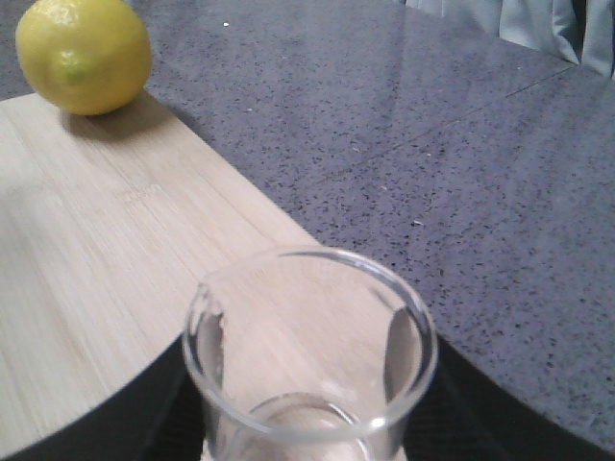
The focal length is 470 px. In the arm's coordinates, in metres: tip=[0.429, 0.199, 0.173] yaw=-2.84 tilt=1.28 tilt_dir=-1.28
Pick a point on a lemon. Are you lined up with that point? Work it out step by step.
Lemon: at (84, 52)
Spot straight below the gripper: (312, 382)
Error right in the picture ~ -0.106 m
Error up in the picture ~ 0.157 m
Picture right, in the arm's axes = (cos(yaw), sin(yaw)) = (cos(-2.84), sin(-2.84)) = (-0.955, -0.297)
Picture up, in the arm's axes = (-sin(yaw), cos(yaw)) = (0.297, -0.955)
Move = error right * picture right + error up * picture up = -0.106 * (-0.955, -0.297) + 0.157 * (0.297, -0.955) = (0.148, -0.118) m
Goal = tip + move = (0.429, 0.199) + (0.148, -0.118) = (0.577, 0.081) m
Distance to move = sqrt(0.148**2 + (-0.118)**2) = 0.189 m
Lined up (within 0.02 m)? 0.189 >= 0.02, so no
